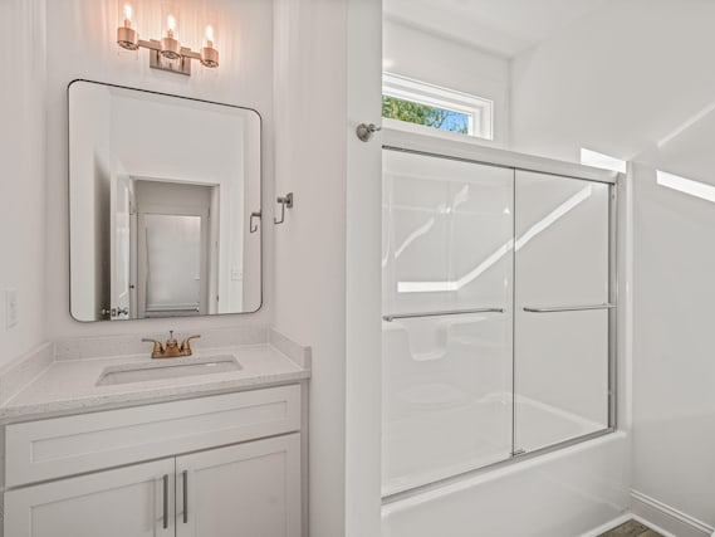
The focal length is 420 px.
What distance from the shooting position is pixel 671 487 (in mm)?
1906

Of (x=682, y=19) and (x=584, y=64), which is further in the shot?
(x=584, y=64)

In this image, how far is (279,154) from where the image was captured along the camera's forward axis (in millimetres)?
2021

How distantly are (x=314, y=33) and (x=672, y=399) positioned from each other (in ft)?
7.24

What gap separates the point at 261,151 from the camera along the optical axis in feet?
6.82

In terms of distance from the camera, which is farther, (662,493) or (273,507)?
(662,493)

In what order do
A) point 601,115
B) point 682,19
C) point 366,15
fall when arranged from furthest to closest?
point 601,115
point 682,19
point 366,15

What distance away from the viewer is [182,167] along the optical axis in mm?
1929

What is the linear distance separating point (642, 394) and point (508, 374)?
0.62 meters

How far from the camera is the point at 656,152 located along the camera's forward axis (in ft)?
6.43

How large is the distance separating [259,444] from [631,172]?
83.7 inches

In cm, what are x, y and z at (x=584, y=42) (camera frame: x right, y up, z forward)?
(129, 128, 237)

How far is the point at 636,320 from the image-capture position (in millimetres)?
2069

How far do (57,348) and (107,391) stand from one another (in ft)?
1.87

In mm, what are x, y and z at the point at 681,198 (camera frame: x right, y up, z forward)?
(1447, 314, 1858)

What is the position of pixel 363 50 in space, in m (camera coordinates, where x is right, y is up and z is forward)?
(0.02, 0.68, 1.31)

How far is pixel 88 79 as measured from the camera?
5.84 ft

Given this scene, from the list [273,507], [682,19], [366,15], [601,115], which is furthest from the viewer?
[601,115]

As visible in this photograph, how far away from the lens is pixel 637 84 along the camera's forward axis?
6.79 ft

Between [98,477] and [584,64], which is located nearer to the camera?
[98,477]

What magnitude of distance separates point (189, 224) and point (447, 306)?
136 centimetres

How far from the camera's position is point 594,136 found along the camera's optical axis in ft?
7.42

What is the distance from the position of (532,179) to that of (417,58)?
1047 mm
